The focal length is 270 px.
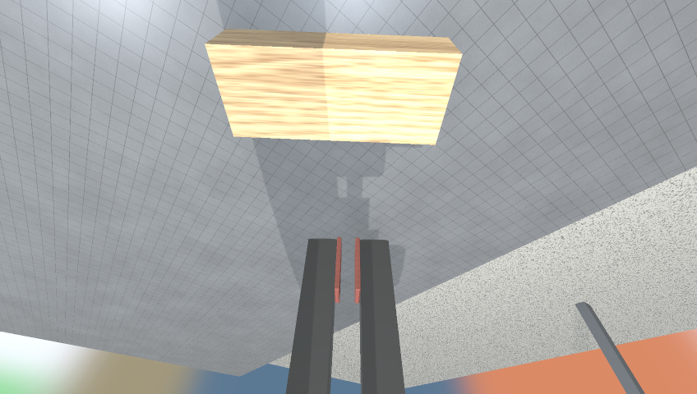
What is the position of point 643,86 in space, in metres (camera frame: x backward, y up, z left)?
(-0.196, 0.081, -0.215)

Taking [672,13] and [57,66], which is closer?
[672,13]

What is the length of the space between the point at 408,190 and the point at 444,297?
2487mm

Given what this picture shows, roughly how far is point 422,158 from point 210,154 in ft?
0.647

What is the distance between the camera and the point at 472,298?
2.434 meters

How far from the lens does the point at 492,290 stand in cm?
232.6

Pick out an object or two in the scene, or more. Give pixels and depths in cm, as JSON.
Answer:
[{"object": "block", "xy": [334, 84], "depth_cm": 16.8}]

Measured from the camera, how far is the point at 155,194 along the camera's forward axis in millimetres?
292

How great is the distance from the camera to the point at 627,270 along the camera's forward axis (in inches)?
80.10

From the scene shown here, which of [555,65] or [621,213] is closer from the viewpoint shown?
[555,65]

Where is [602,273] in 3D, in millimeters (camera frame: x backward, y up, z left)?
(-2077, -594, -1965)

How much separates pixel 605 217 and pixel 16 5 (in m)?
2.314

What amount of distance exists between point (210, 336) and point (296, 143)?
0.583 m

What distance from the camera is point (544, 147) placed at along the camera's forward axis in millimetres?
234

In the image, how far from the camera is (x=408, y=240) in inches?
13.12

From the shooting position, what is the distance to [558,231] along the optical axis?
1.741m

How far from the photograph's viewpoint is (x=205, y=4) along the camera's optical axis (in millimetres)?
170

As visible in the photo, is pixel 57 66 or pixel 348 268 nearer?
pixel 57 66
